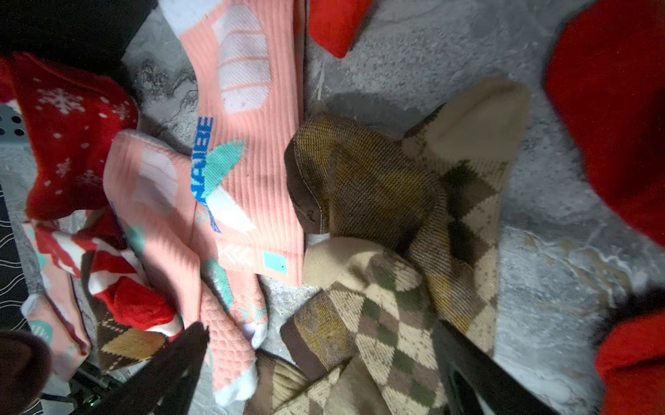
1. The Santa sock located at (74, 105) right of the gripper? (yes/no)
no
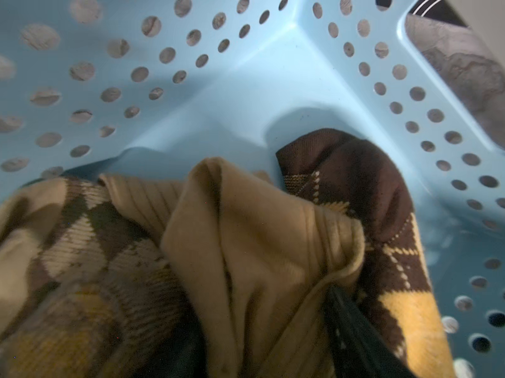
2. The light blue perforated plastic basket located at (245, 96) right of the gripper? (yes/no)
no
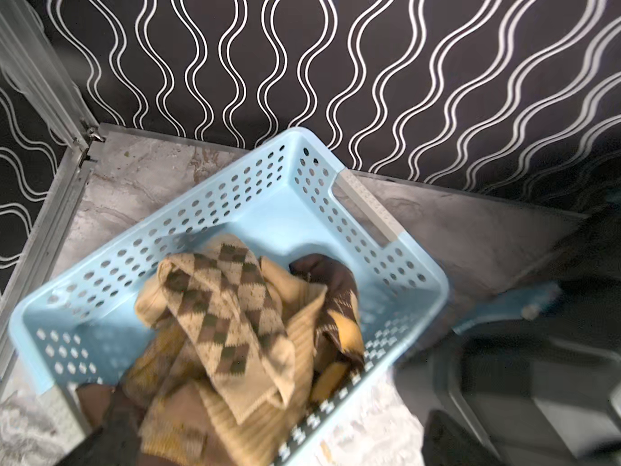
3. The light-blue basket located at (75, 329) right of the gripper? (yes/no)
no
